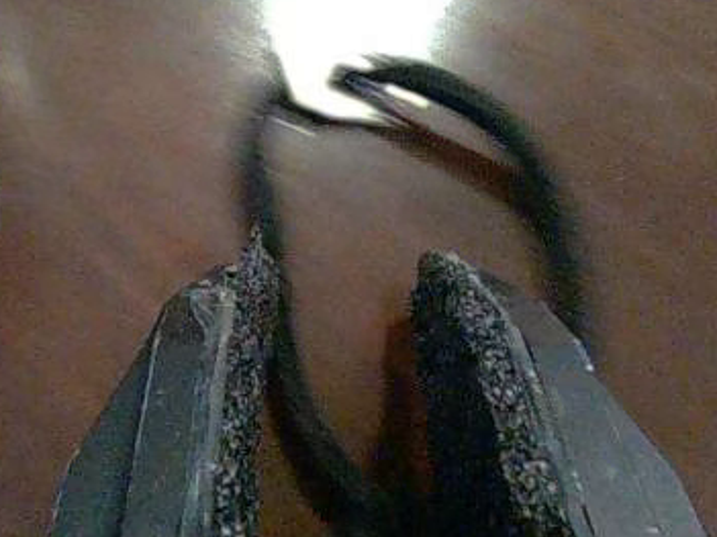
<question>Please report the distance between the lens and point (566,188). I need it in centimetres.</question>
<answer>approximately 12.9 centimetres</answer>
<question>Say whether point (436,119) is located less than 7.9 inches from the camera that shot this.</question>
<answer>yes</answer>
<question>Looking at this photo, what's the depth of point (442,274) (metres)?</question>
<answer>approximately 0.098 metres</answer>
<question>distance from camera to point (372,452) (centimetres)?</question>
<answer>approximately 10.8 centimetres</answer>
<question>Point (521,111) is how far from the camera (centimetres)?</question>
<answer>approximately 13.3 centimetres</answer>
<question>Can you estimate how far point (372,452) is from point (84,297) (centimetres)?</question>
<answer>approximately 4.4 centimetres</answer>
